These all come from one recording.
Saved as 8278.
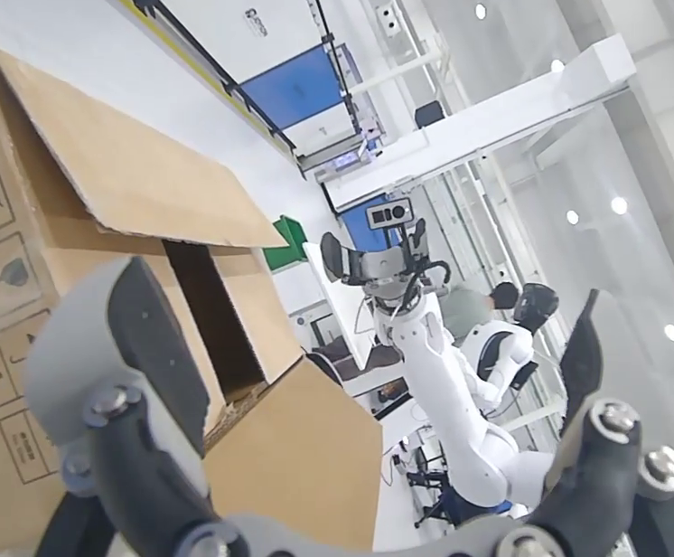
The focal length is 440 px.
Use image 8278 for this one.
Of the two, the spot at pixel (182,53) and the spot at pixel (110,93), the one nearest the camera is the spot at pixel (110,93).
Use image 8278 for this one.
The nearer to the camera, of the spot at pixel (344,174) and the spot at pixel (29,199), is the spot at pixel (29,199).
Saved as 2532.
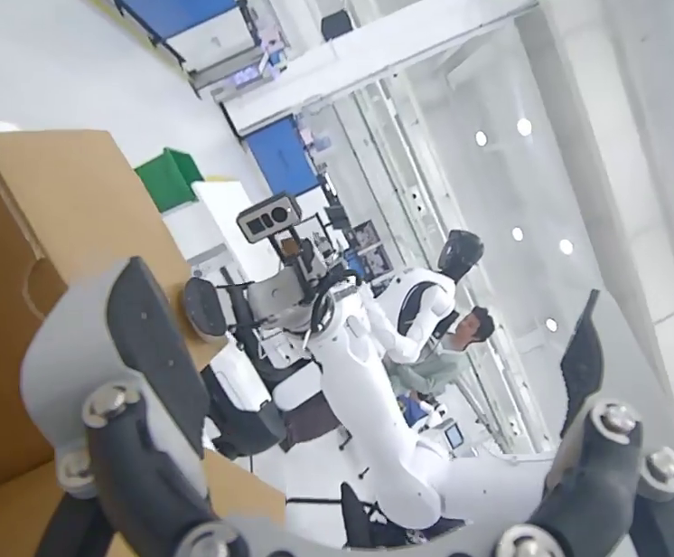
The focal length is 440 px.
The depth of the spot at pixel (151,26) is 4.0 m.
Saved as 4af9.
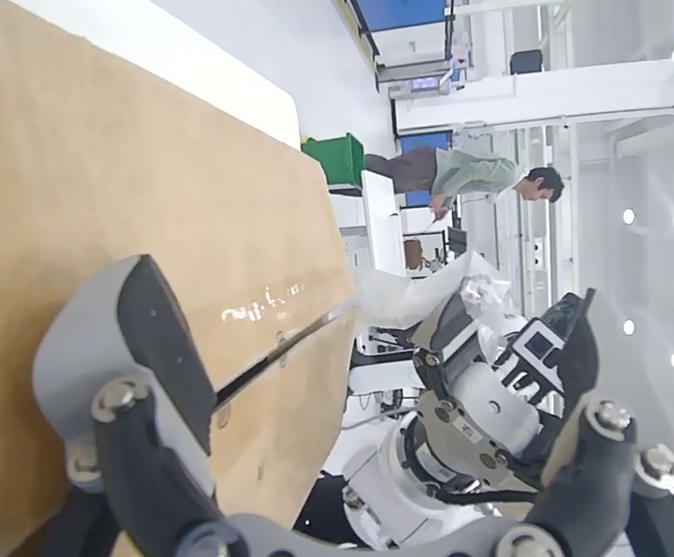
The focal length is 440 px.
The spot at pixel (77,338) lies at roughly 0.1 m from the camera.
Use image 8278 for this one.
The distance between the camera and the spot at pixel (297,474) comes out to 0.3 m.
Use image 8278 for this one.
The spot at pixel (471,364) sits 2.1 m from the camera.
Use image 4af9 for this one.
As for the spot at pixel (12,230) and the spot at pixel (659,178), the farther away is the spot at pixel (659,178).
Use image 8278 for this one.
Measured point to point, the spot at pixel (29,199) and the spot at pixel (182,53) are 3.5 m apart.
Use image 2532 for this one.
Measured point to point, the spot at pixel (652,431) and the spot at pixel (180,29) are 5.0 m apart.
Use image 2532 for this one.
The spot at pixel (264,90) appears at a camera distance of 5.4 m.
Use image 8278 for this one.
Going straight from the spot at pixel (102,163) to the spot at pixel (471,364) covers 2.0 m.
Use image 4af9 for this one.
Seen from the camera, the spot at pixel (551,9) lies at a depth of 5.0 m.
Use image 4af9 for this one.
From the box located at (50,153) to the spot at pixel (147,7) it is 0.4 m.
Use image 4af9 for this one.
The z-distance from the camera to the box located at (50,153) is 0.1 m.
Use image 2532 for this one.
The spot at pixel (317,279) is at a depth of 0.4 m.
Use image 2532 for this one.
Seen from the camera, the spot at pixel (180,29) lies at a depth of 4.2 m.
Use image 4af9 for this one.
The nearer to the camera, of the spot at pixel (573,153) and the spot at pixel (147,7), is the spot at pixel (147,7).
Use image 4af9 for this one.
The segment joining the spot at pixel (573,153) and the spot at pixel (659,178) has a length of 1.2 m.
